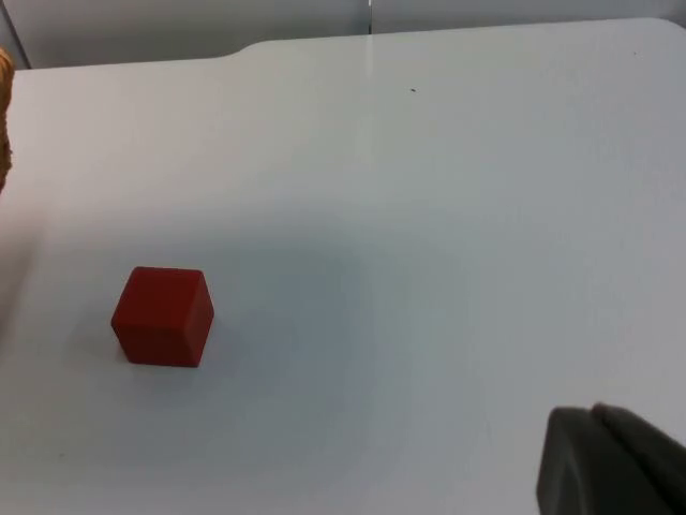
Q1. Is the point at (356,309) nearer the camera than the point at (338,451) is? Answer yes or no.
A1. no

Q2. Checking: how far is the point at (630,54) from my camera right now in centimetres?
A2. The point at (630,54) sits about 70.7 centimeters away.

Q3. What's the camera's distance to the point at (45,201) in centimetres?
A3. Estimated at 57.5 centimeters.

